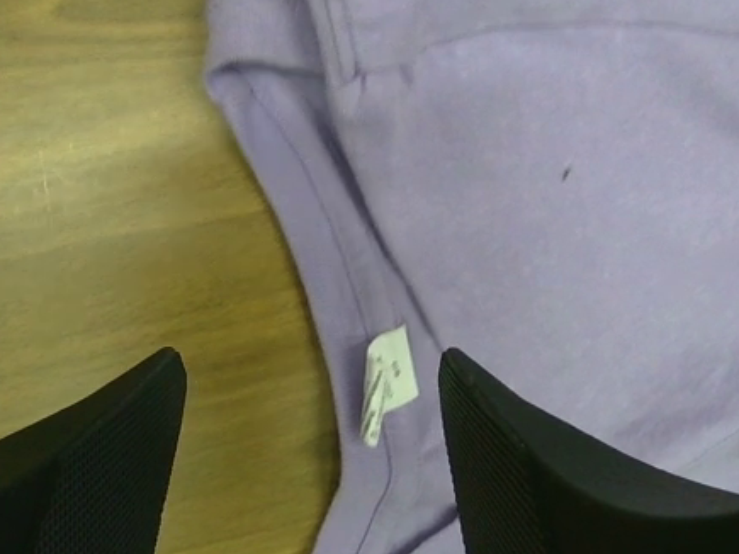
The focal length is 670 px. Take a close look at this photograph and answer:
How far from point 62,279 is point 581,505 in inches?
6.62

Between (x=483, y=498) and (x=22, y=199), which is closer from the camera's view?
(x=483, y=498)

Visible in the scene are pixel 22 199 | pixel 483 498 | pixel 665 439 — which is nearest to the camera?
pixel 483 498

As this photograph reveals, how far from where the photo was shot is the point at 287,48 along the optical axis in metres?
0.189

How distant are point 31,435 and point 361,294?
0.125 m

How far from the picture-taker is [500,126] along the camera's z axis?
0.209 meters

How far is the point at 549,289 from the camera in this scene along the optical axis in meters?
0.221

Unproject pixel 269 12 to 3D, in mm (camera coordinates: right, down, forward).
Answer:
(-28, -74, 185)

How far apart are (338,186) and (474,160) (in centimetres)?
4.3

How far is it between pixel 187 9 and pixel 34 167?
0.206ft

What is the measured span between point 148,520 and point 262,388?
0.089 metres

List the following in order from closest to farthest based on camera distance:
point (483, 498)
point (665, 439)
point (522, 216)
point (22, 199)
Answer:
point (483, 498)
point (22, 199)
point (522, 216)
point (665, 439)

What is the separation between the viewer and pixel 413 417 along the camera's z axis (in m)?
0.217

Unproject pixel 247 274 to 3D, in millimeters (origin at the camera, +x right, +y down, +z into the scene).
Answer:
(-38, -1, 203)

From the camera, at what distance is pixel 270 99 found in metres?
0.193

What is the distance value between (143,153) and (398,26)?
0.084m

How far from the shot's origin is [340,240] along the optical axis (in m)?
0.204

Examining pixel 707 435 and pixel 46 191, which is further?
pixel 707 435

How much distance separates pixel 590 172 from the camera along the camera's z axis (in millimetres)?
217

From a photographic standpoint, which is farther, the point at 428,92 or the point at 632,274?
the point at 632,274

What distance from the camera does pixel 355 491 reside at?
0.214 m

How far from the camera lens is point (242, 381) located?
207mm

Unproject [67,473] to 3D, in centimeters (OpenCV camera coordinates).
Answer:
(-4.0, 2.6, 8.5)
